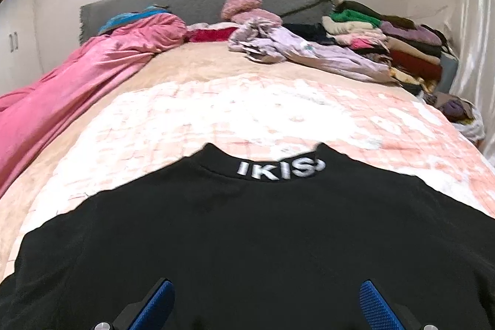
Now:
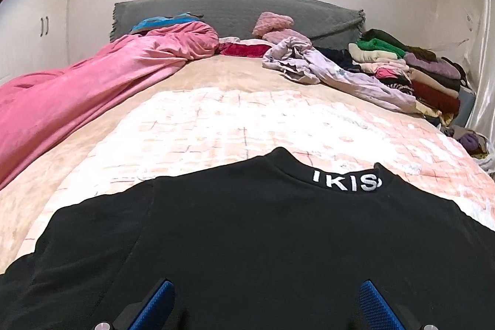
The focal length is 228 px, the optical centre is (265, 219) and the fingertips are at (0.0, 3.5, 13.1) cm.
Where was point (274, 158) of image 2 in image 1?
[199, 156]
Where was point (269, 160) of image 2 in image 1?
[194, 160]
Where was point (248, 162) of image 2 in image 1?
[175, 164]
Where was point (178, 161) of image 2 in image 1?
[123, 169]
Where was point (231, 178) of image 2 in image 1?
[160, 183]
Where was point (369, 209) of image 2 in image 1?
[303, 197]
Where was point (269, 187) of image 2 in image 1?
[191, 188]
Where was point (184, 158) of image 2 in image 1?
[129, 166]
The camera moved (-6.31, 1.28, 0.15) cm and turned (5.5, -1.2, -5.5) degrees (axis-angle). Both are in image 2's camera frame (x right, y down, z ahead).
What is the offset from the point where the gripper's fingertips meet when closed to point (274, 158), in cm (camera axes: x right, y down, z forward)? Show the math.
In image 1: (199, 156)
Lens distortion: small
Without the rotation = (199, 156) rotated by (-5.5, 1.2, 5.5) degrees = (211, 174)
Shift in x = 211 - 274 = -63 px
Pixels from centre = 211 - 265 = -54 px
Depth = (focal length * move right - pixels from centre * move ahead) / shift = (228 * (-6.31) - (-54) * 0.15) / (-63) = (-1438.68 - (-8.1)) / (-63) = -1430.58 / (-63) = 22.7 cm
Right of the camera = (x - centre x) * depth / focal length = (274 - 265) * 22.7 / 228 = 0.9 cm
Down from the camera = (y - centre y) * depth / focal length = (158 - 219) * 22.7 / 228 = -6.1 cm
Offset = (right, down, depth) - fingertips = (0.9, -6.1, 22.7) - (0.0, 3.5, 13.1) = (0.9, -9.6, 9.6) cm
Between the fingers? no
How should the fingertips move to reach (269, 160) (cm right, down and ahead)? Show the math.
In image 1: (194, 160)
Lens distortion: small
Without the rotation = (194, 160) rotated by (-5.5, 1.2, 5.5) degrees = (205, 177)
Shift in x = 205 - 269 = -64 px
Pixels from centre = 205 - 265 = -60 px
Depth = (focal length * move right - pixels from centre * move ahead) / shift = (228 * (-6.31) - (-60) * 0.15) / (-64) = (-1438.68 - (-9)) / (-64) = -1429.68 / (-64) = 22.3 cm
Right of the camera = (x - centre x) * depth / focal length = (269 - 265) * 22.3 / 228 = 0.4 cm
Down from the camera = (y - centre y) * depth / focal length = (160 - 219) * 22.3 / 228 = -5.8 cm
Offset = (right, down, depth) - fingertips = (0.4, -5.8, 22.3) - (0.0, 3.5, 13.1) = (0.4, -9.3, 9.2) cm
Between the fingers? no
